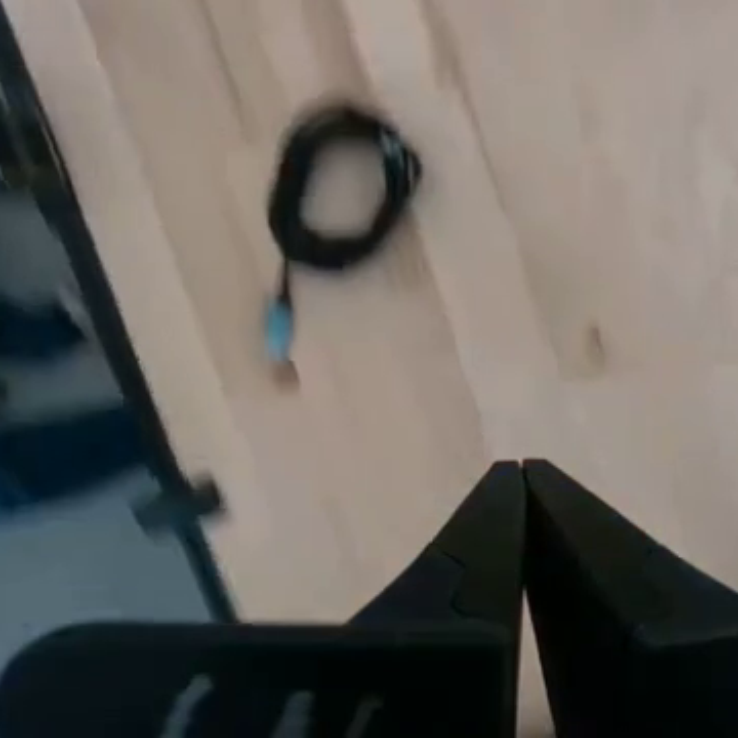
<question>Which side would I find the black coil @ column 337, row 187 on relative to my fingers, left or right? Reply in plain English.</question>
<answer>Aligning the TCP with the black coil @ column 337, row 187 requires a shift to the left.</answer>
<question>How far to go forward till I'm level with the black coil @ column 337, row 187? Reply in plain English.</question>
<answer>The approach-axis offset between the TCP and the black coil @ column 337, row 187 is 275mm.</answer>
